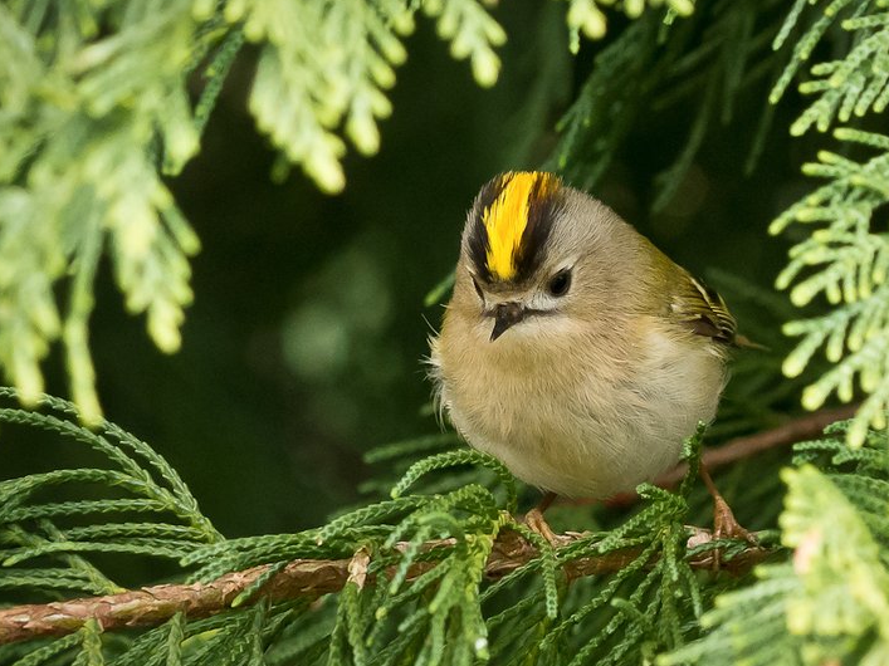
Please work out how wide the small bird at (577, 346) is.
about 42 mm
